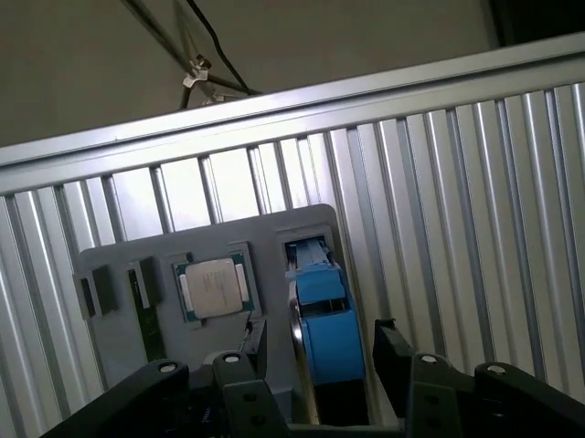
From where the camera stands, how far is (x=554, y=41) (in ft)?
0.947

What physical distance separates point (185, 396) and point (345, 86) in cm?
25.5

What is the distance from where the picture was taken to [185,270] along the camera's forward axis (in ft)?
0.900

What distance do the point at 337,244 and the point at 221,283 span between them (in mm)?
95

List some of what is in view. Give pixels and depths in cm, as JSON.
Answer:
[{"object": "disk", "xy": [324, 333], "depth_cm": 13.6}]

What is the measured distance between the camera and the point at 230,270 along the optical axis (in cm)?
27.4

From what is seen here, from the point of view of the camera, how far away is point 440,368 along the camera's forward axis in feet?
0.362

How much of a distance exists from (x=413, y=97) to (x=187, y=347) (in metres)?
0.270

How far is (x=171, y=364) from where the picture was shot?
0.107m

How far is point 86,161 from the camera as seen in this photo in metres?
0.288

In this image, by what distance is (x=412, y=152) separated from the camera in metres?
0.291

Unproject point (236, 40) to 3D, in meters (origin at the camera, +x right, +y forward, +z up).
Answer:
(-0.163, 1.048, 0.535)

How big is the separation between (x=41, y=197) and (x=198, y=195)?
12.8cm

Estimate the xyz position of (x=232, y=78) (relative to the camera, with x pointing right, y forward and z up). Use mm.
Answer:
(-171, 1036, 417)

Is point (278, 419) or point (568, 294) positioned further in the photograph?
point (568, 294)

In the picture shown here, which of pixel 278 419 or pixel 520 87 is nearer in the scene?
pixel 278 419

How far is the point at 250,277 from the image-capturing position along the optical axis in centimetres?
27.7

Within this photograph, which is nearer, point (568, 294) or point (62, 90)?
point (568, 294)
